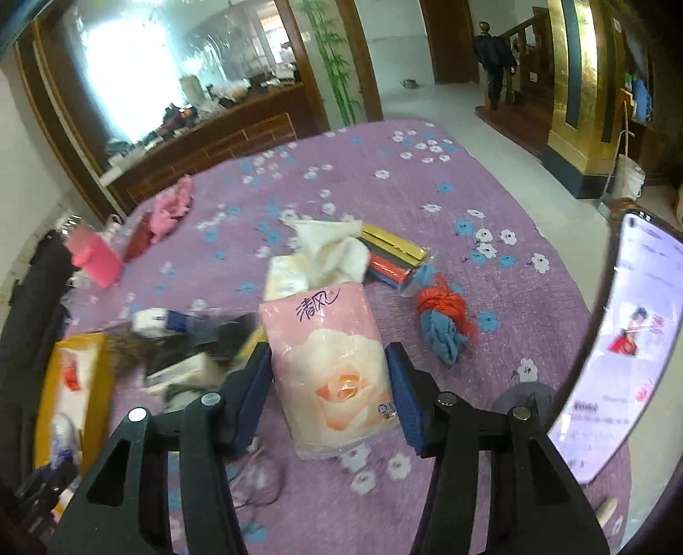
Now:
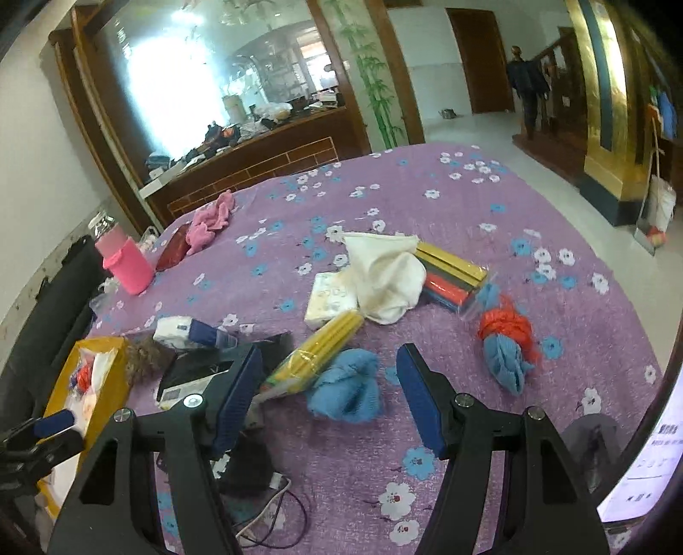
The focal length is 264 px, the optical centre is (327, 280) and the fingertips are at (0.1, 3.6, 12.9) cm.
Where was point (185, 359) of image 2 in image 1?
[162, 346]
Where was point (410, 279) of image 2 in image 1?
[354, 262]
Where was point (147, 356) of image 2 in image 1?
[127, 348]
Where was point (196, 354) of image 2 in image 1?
[171, 341]
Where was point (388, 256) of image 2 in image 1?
[333, 242]
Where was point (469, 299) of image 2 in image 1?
[409, 277]
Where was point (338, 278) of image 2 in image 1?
[291, 261]
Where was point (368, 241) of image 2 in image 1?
[315, 229]
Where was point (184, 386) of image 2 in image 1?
[165, 371]
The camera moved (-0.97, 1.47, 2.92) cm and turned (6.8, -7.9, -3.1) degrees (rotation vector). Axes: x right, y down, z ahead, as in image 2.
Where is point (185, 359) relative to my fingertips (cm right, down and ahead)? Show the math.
Match in image 1: (162, 346)
Lens distortion: too large to triangulate
Depth ~ 21.6 cm
Right of the camera ~ -13.5 cm
Down from the camera ~ 7.5 cm
From the fingertips = (right, down, depth) - fingertips = (-13.5, 7.5, 21.6) - (0.1, 3.6, 12.9) = (-13.6, 3.9, 8.7) cm
Is that point where the fingertips would close? no
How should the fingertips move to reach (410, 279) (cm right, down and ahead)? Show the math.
Match in image 1: (354, 262)
Lens distortion: too large to triangulate
Depth ~ 21.1 cm
Right of the camera ~ 6.9 cm
Down from the camera ~ -0.1 cm
From the fingertips = (right, down, depth) - fingertips = (6.9, -0.1, 21.1) - (0.1, 3.6, 12.9) = (6.8, -3.7, 8.2) cm
Is that point where the fingertips would close? no
